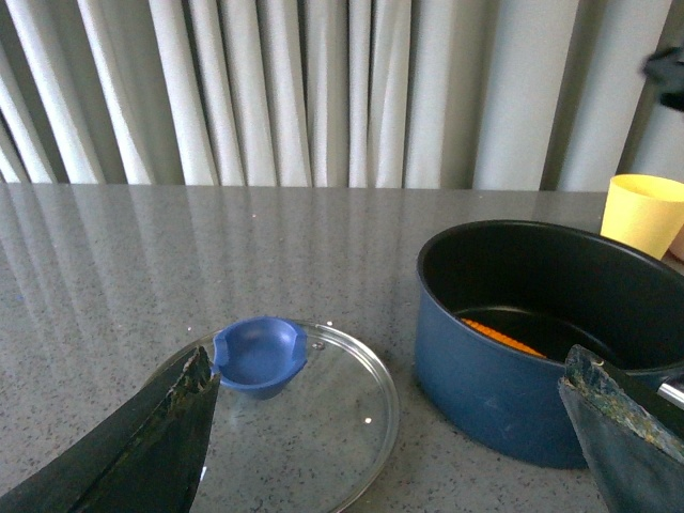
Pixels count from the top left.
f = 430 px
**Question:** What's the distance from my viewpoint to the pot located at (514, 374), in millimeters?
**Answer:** Its depth is about 210 mm.

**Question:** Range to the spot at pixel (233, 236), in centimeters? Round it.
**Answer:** Its depth is about 52 cm.

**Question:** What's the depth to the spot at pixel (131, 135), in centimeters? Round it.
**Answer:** I'd estimate 61 cm.

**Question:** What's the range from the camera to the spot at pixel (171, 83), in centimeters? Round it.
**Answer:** Its depth is about 58 cm.

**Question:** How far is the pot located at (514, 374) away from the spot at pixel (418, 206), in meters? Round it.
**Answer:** About 0.41 m.

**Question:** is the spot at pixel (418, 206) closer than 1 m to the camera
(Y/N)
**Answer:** Y.

